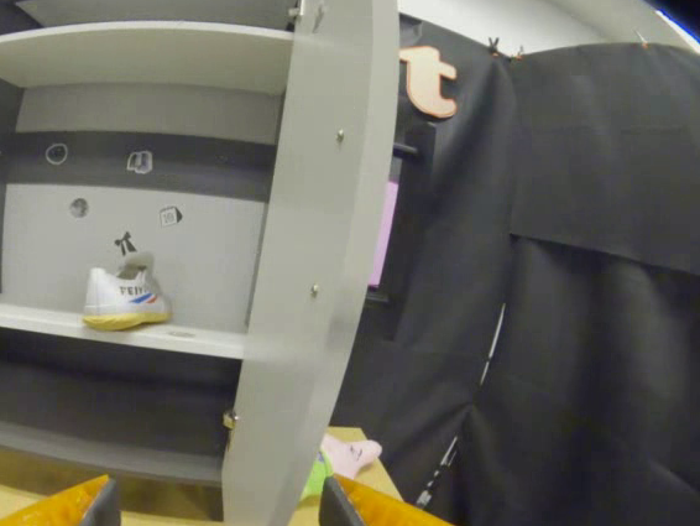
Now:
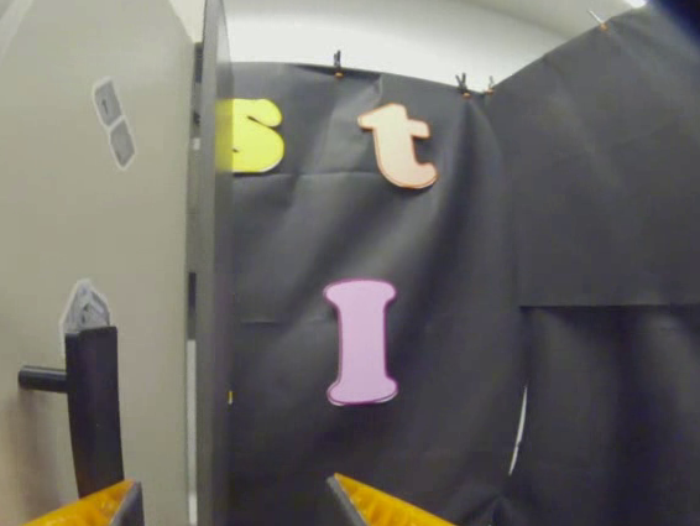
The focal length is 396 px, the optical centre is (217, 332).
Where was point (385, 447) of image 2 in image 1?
[378, 334]
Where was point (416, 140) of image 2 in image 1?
[443, 79]
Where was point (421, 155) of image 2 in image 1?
[445, 91]
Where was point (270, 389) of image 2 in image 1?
hidden
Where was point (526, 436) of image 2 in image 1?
[498, 351]
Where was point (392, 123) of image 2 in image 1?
[425, 61]
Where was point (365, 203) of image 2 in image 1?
hidden
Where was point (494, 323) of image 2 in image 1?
[484, 243]
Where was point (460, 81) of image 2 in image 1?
[493, 43]
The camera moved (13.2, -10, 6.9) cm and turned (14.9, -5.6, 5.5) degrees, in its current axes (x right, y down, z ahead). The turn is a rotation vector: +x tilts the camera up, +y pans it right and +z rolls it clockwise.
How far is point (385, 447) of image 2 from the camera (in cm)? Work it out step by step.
Same point in image 1: (378, 334)
Lens distortion: too large to triangulate
Depth by eye ≈ 85.6 cm
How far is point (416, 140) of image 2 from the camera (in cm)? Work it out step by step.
Same point in image 1: (443, 79)
Lens distortion: too large to triangulate
Depth by eye ≈ 78.6 cm
